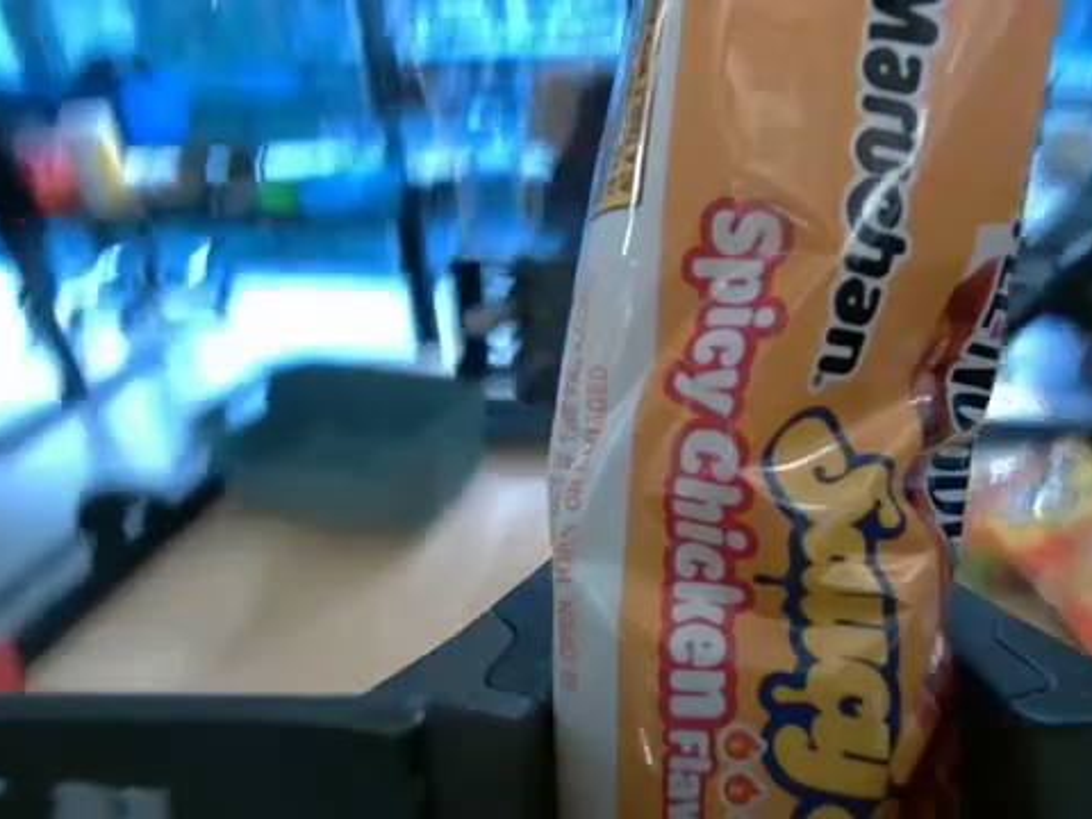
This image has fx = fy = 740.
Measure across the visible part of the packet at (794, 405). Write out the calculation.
Real span ≈ 3.7 cm
Endpoints: (564, 366), (958, 434)
Span in pixels = √((958 - 564)² + (434 - 366)²) = 400 px
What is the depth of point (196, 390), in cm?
264.4
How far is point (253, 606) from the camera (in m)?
0.486
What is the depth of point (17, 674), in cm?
43.2
